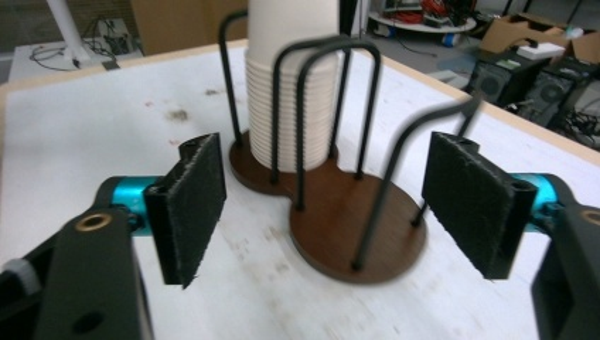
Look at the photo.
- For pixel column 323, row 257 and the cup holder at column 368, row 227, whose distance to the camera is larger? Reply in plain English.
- Looking at pixel column 323, row 257 and the cup holder at column 368, row 227, the one further back is pixel column 323, row 257.
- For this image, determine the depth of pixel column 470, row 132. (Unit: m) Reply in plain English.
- The z-distance from the camera to pixel column 470, row 132 is 0.362 meters.
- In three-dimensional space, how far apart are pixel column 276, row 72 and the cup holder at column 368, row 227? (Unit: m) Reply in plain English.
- The estimated distance from the cup holder at column 368, row 227 to pixel column 276, row 72 is 0.114 meters.
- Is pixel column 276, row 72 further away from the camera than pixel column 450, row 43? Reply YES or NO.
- NO
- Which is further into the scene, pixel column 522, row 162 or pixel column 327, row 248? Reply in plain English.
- In terms of distance to the camera, between pixel column 522, row 162 and pixel column 327, row 248 the larger belongs to pixel column 522, row 162.
